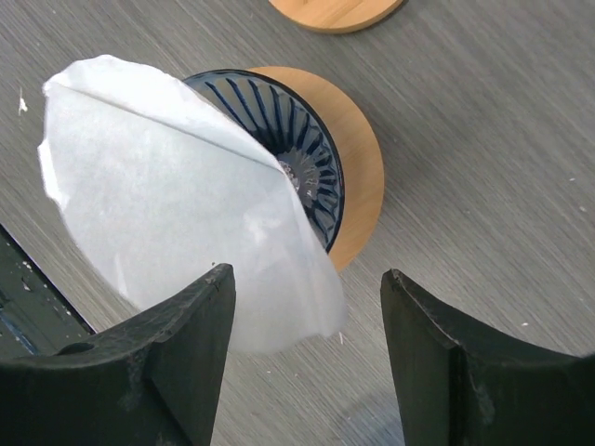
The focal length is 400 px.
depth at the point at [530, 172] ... 0.271 m
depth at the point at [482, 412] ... 0.060 m
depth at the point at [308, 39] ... 0.294 m
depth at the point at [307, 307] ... 0.143 m
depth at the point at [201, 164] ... 0.136 m
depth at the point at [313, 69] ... 0.296 m
